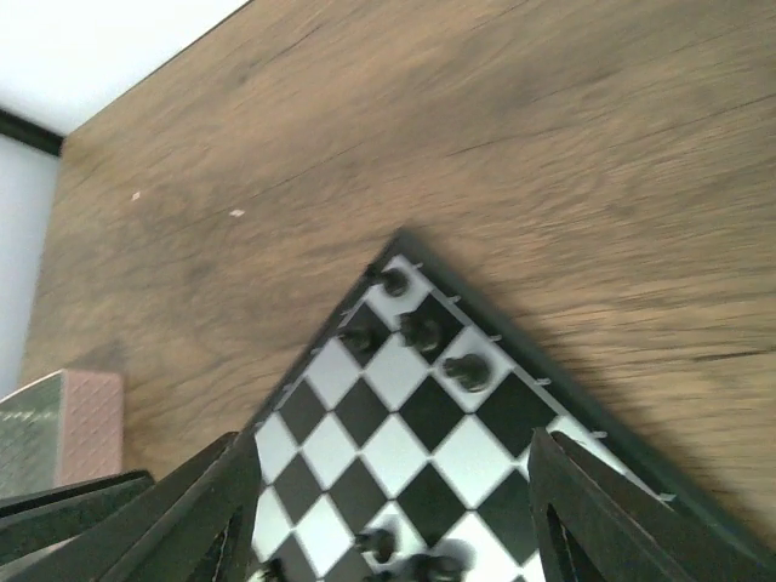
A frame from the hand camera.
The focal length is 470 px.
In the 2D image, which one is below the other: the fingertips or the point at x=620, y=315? the fingertips
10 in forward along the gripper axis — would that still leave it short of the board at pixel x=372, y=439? no
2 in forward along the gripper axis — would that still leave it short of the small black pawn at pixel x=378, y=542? yes
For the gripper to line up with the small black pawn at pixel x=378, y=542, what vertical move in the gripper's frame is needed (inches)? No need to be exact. down 6 in
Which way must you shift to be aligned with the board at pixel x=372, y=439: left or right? left
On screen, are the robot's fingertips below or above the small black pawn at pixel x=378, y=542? above
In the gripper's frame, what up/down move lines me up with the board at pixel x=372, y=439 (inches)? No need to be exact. down 5 in
